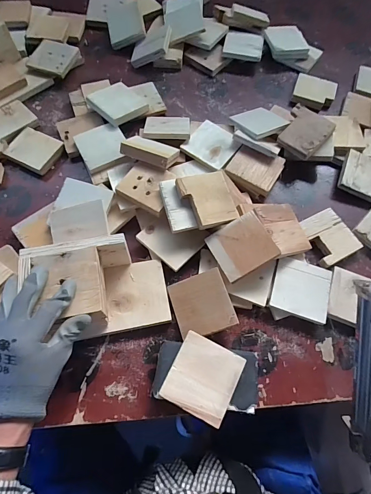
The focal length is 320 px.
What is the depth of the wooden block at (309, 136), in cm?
60.4
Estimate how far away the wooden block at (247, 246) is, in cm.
49.6
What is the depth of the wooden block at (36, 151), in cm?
60.4
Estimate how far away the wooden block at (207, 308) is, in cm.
47.4
